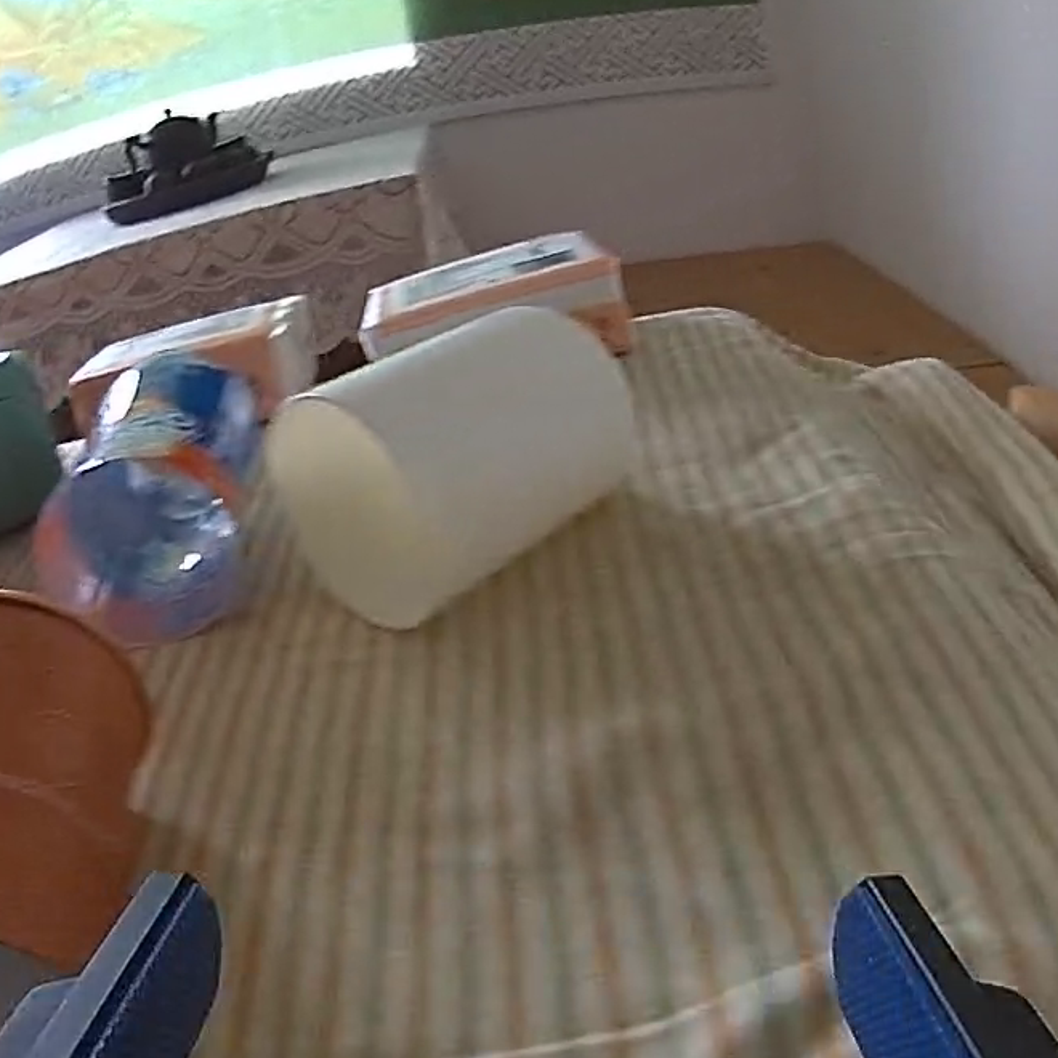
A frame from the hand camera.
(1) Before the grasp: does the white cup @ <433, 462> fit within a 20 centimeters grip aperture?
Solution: yes
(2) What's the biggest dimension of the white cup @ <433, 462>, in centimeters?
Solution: 11.0 centimeters
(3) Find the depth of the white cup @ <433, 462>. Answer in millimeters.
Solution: 254 millimeters
